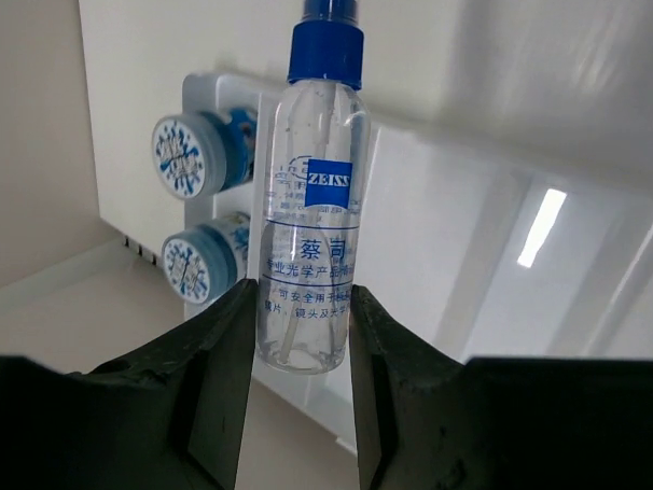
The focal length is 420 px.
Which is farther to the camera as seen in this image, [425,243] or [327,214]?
[425,243]

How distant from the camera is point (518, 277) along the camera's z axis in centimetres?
26.8

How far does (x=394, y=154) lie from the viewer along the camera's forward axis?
286 millimetres

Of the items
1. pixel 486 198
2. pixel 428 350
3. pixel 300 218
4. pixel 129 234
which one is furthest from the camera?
pixel 129 234

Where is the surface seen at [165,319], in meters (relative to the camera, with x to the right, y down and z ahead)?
(-0.192, 0.089, 0.499)

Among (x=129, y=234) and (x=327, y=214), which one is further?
(x=129, y=234)

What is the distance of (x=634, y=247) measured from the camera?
0.749 feet

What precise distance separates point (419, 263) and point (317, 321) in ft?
0.611

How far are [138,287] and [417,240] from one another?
0.395 meters

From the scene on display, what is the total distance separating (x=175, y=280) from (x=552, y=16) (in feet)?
1.063

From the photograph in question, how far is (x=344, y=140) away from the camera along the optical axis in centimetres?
12.0

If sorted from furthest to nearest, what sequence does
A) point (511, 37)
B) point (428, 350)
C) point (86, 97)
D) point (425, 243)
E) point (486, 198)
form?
point (86, 97)
point (425, 243)
point (486, 198)
point (511, 37)
point (428, 350)

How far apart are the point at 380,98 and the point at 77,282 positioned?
45.9 centimetres

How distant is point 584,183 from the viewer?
0.757 ft

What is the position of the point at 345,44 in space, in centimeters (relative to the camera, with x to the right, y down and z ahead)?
(0.5, -5.6, 11.8)

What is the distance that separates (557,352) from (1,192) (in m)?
0.541

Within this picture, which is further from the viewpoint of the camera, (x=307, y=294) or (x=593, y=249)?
(x=593, y=249)

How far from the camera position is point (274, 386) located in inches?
16.36

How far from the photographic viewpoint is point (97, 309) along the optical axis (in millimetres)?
497

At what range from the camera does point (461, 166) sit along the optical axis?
0.865 ft

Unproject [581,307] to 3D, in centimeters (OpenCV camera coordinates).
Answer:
(15.3, 3.7, 25.3)

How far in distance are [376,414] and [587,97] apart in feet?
0.719

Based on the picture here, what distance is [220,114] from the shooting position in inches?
12.42
